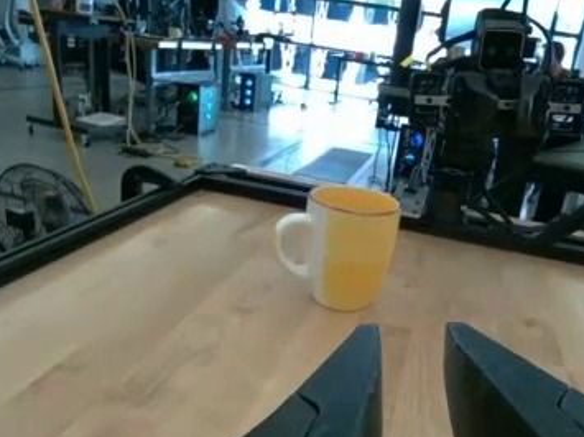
How much reach is still needed along the approach axis to get level with the orange mug, in cm? Answer: 34.4
How far laterally do the gripper fingers have to travel to be aligned with the orange mug, in cm? Answer: left by 2.1
